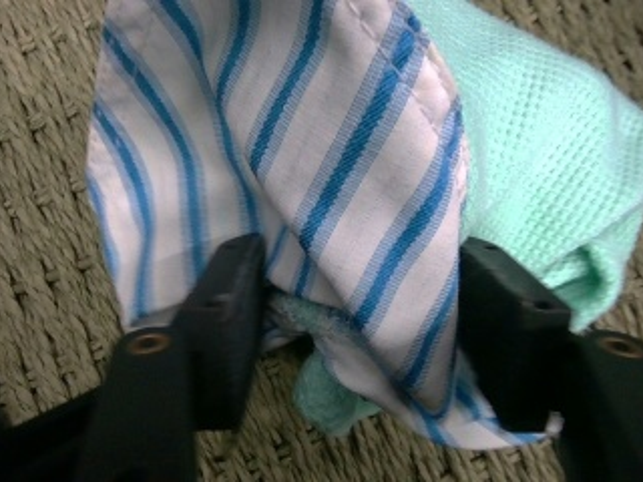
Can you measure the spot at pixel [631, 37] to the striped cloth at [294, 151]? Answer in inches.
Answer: 5.5 inches
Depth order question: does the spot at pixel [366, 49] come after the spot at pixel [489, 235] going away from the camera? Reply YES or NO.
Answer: NO
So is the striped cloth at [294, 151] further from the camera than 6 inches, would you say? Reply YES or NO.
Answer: NO
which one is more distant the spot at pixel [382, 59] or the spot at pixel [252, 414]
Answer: the spot at pixel [252, 414]
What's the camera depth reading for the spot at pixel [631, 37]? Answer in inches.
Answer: 5.8 inches
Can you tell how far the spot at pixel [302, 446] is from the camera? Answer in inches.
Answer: 5.2 inches
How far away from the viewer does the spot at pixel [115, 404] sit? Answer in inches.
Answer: 2.2 inches
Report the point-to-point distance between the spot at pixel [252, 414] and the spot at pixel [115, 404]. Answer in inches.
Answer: 3.3 inches
